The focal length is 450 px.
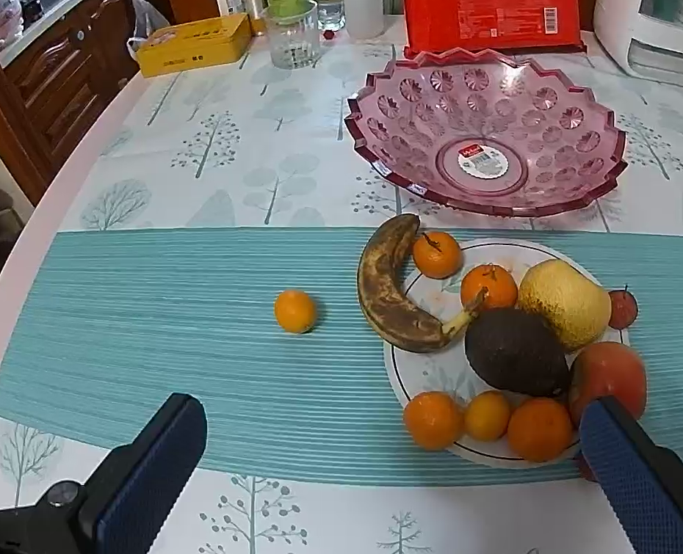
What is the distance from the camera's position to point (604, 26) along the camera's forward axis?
1.822 ft

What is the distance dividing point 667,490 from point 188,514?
31.1 centimetres

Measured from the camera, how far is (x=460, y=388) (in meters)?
0.319

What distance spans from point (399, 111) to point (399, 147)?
0.175 feet

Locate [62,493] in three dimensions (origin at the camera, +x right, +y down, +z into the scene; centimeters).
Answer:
(-5.6, 4.2, 6.9)

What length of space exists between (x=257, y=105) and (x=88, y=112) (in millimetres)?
1284

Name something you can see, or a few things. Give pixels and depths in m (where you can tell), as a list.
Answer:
- white plate (427, 371): 0.331 m
- empty pink glass bowl (487, 130)
- yellow pear (562, 301): 0.283 m
- red apple (611, 371): 0.252 m
- yellow tin (192, 42): 0.623 m
- dark avocado (511, 351): 0.280 m

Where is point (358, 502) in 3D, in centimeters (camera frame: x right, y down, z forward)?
(0.8, 15.3, 28.0)

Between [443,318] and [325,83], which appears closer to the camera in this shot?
[443,318]

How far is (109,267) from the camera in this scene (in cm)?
42.7

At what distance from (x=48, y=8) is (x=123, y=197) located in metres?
1.335

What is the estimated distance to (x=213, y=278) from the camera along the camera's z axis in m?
0.404

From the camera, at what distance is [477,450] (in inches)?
11.41

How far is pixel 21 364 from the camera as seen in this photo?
36.9cm

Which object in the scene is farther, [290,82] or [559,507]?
[290,82]

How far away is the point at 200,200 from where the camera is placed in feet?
1.526

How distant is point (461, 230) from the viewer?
1.329 ft

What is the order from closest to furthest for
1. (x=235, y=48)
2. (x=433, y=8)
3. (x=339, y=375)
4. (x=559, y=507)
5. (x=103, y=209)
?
1. (x=559, y=507)
2. (x=339, y=375)
3. (x=103, y=209)
4. (x=433, y=8)
5. (x=235, y=48)
